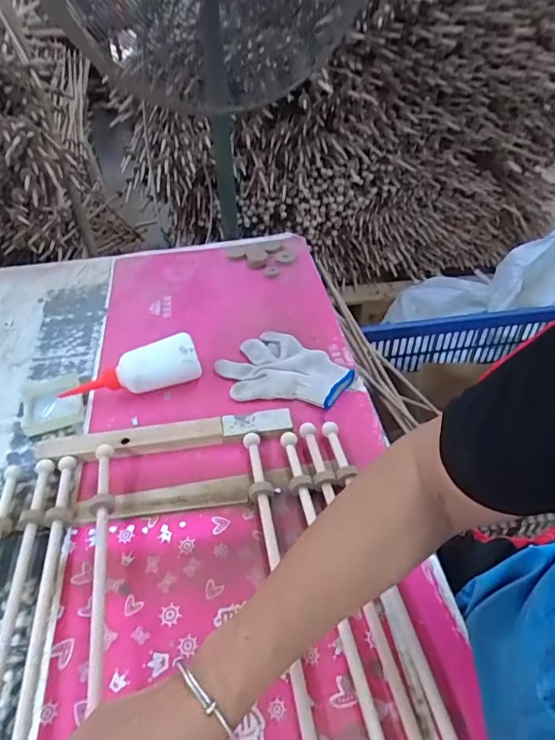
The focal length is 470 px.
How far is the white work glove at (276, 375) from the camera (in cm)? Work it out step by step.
Endpoints: (214, 365), (355, 376)
Real span ≈ 18.8 cm
Apparent span = √((355 − 214)² + (376 − 365)²) = 141 px
Distance from the camera = focal length × real span ÷ apparent span = 470 × 18.8 ÷ 141 = 62.7 cm
